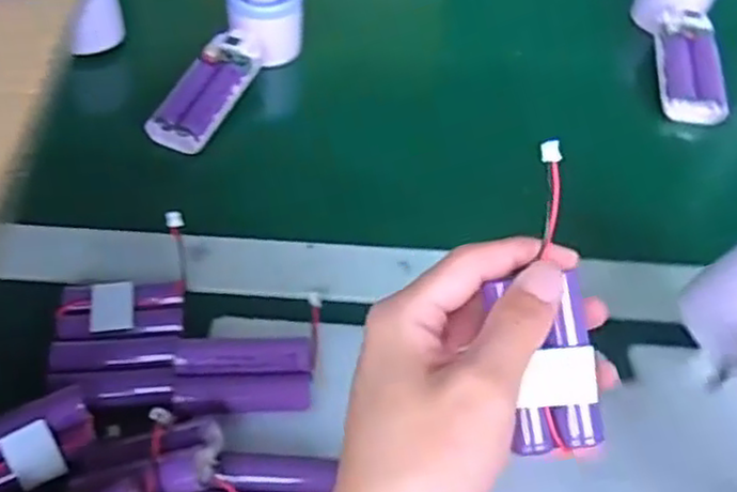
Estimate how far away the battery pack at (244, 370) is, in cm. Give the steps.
Edge pixels: (173, 377), (313, 372)
True span ≈ 6.9 cm
Apparent span = √((313 − 173)² + (377 − 372)²) = 140 px
Focal length ≈ 730 px
Depth = focal length × true span / apparent span = 730 × 6.9 / 140 = 36.0 cm
